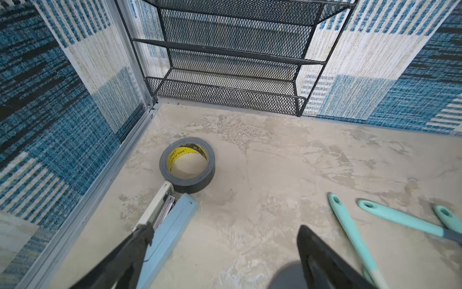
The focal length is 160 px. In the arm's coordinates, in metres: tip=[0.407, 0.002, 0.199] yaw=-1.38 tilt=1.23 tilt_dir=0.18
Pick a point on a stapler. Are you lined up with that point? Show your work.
Stapler: pixel (170, 220)
Going straight down, the gripper lands at: (221, 274)
Gap right in the picture: about -0.075 m
Gap up in the picture: about 0.056 m
Picture right, in the arm's axes = (cos(yaw), sin(yaw)) = (cos(-1.38), sin(-1.38)) = (0.190, -0.982)
Picture up, in the arm's axes = (-sin(yaw), cos(yaw)) = (0.982, 0.190)
Move = gap right * picture right + gap up * picture up = -0.075 * (0.190, -0.982) + 0.056 * (0.982, 0.190) = (0.041, 0.084) m
Target = tip + move = (0.407, 0.002) + (0.041, 0.084) = (0.448, 0.086) m
Distance to move = sqrt(0.041^2 + 0.084^2) = 0.093 m
Lined up (within 0.02 m)? 0.093 >= 0.02, so no
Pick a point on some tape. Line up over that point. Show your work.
Tape: pixel (189, 181)
Going straight down, the gripper lands at: (221, 274)
Gap right in the picture: about -0.056 m
Gap up in the picture: about 0.118 m
Picture right, in the arm's axes = (cos(yaw), sin(yaw)) = (cos(-1.38), sin(-1.38)) = (0.190, -0.982)
Picture up, in the arm's axes = (-sin(yaw), cos(yaw)) = (0.982, 0.190)
Move = gap right * picture right + gap up * picture up = -0.056 * (0.190, -0.982) + 0.118 * (0.982, 0.190) = (0.105, 0.077) m
Target = tip + move = (0.407, 0.002) + (0.105, 0.077) = (0.512, 0.079) m
Distance to move = sqrt(0.105^2 + 0.077^2) = 0.130 m
Lined up before moving (within 0.02 m)? 0.130 >= 0.02, so no
